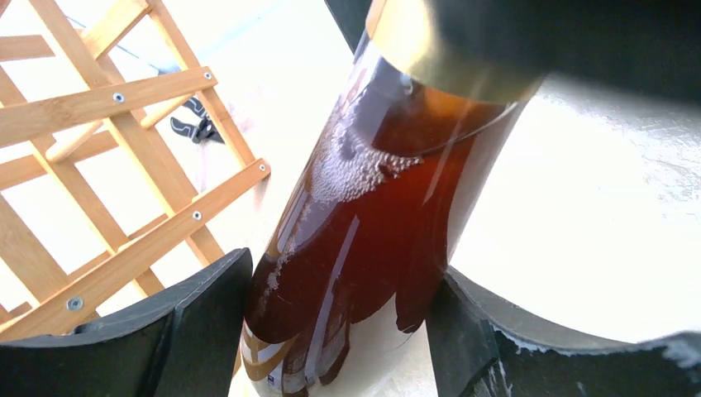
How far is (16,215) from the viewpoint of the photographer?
0.649 feet

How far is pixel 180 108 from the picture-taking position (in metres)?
0.549

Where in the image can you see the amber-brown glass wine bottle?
[364, 215]

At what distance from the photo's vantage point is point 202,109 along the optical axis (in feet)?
1.652

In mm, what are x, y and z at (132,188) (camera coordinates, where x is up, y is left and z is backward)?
(18, 362, -577)

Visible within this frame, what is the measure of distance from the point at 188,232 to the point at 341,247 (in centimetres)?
22.4

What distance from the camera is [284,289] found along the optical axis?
0.107m

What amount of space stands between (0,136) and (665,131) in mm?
377

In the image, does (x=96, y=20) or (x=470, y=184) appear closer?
(x=470, y=184)

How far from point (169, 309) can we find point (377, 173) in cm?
5.9

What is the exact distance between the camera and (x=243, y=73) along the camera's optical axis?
48.4 centimetres

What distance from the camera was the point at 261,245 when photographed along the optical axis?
361 mm

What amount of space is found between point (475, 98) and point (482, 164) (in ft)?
0.064

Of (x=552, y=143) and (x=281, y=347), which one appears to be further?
(x=552, y=143)

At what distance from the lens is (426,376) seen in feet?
0.773

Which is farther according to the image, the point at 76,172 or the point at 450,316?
the point at 76,172

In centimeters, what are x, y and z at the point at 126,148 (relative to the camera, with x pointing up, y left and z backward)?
(3.9, 17.4, -27.0)

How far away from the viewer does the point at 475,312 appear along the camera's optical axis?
8.5cm
